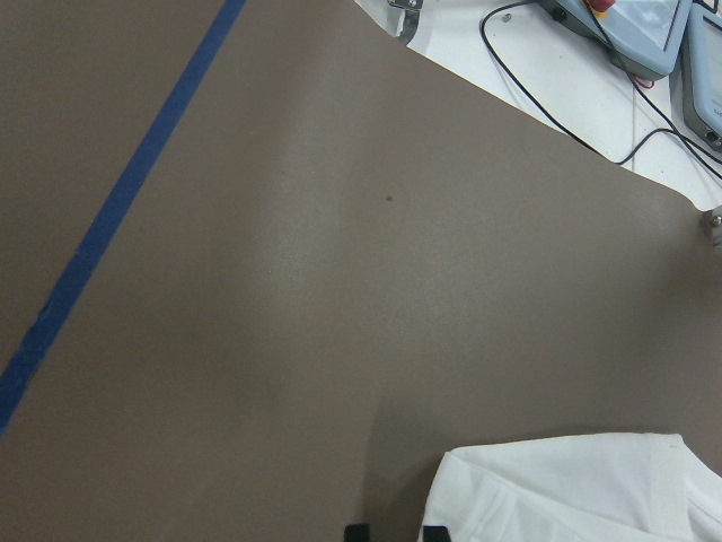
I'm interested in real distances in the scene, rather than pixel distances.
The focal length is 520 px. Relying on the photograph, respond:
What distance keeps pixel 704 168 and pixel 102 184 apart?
658 millimetres

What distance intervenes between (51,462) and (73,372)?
0.03m

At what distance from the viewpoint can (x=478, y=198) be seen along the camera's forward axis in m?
0.32

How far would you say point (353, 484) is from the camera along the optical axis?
0.23m

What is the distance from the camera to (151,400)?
209 millimetres

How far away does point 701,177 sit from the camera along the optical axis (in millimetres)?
613

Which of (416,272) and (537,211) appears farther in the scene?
(537,211)

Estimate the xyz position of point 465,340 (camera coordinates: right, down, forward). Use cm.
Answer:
(5.5, 3.5, 27.7)

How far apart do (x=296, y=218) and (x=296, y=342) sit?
0.209 ft

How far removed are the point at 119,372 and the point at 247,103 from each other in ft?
0.49

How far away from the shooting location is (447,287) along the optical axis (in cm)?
28.5

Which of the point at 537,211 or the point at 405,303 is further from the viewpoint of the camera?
the point at 537,211

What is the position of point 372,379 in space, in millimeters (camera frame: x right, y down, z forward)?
(5, 50, 248)

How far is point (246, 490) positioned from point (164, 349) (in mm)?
66

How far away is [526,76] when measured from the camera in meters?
0.55

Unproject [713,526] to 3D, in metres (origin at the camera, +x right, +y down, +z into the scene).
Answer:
(0.200, 0.144, 0.296)

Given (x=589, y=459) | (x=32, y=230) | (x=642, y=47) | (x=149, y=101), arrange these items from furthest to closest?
(x=642, y=47)
(x=589, y=459)
(x=149, y=101)
(x=32, y=230)

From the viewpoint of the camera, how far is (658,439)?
302 millimetres

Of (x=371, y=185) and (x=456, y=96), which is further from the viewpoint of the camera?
(x=456, y=96)

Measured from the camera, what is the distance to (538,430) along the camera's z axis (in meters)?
0.27

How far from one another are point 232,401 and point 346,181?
0.426 feet

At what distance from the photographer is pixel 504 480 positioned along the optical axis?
0.25 meters

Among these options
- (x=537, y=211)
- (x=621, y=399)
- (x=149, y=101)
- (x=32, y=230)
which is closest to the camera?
(x=32, y=230)
